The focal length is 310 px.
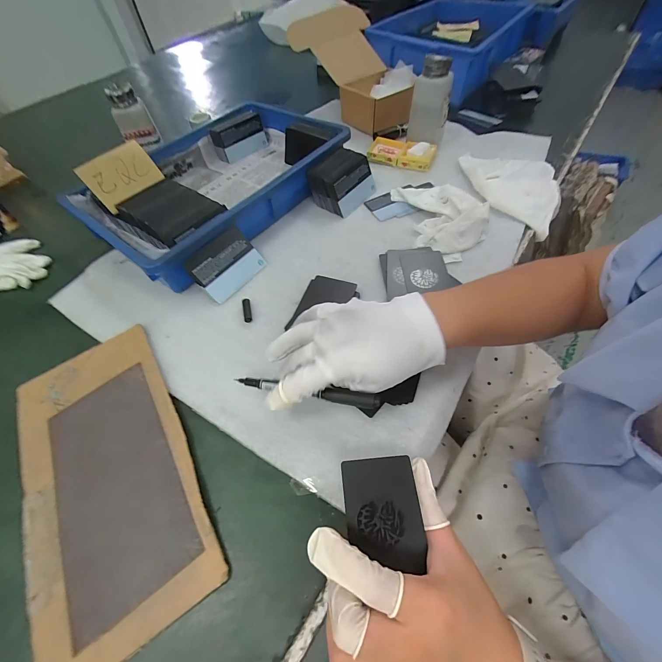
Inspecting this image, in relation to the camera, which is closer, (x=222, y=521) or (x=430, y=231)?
(x=222, y=521)

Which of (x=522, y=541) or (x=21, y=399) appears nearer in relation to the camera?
(x=522, y=541)

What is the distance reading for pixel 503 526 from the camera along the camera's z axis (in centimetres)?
30.0

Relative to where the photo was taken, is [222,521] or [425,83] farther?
[425,83]

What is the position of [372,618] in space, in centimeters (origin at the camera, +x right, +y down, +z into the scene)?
(2.2, 15.4, 16.8)

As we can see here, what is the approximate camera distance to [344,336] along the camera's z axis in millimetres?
242

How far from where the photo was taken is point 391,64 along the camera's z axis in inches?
24.73

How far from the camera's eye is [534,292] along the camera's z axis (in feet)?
0.920

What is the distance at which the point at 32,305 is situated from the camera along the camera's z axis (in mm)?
402

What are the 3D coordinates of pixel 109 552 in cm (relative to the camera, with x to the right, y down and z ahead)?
(-17.2, 17.2, 24.2)

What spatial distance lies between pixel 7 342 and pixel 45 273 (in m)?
0.114

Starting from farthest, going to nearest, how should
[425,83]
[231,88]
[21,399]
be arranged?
[231,88]
[425,83]
[21,399]

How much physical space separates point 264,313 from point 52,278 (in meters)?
0.313

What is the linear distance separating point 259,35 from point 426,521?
3.837 feet

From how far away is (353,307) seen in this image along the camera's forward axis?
265 millimetres

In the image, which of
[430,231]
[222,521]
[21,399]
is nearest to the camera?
[222,521]

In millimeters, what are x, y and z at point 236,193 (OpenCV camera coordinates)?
(-155, -226, 512)

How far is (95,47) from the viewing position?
1034 mm

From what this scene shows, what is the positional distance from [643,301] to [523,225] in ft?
0.787

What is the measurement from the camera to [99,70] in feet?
3.556

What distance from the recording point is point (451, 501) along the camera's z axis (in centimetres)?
34.6

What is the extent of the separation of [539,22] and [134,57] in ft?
4.648

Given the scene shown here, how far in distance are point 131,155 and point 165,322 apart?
243 mm
